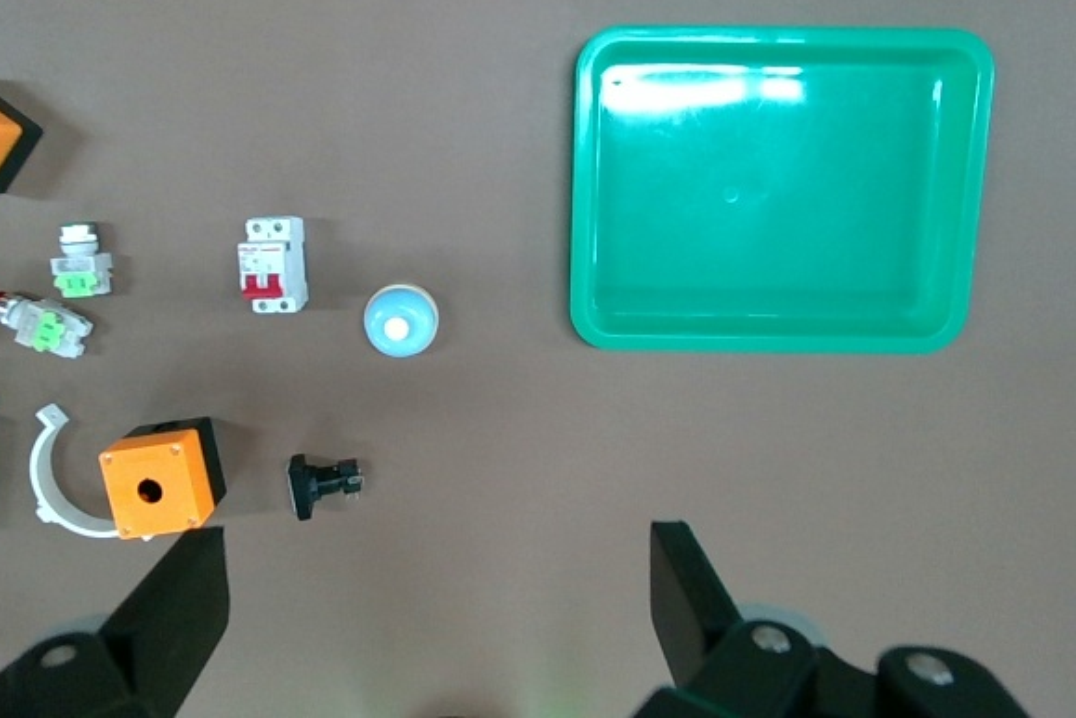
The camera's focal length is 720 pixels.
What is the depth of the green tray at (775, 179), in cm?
58.7
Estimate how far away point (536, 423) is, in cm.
65.0
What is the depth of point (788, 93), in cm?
59.7
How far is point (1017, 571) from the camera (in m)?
0.663
